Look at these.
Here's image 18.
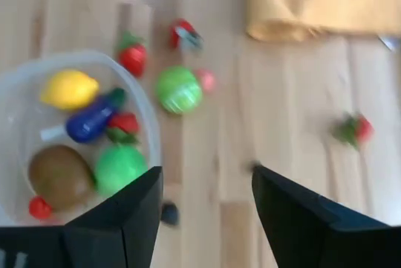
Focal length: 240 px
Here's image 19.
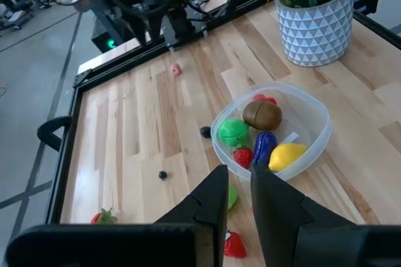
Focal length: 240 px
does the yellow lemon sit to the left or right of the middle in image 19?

right

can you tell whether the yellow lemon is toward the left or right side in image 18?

left

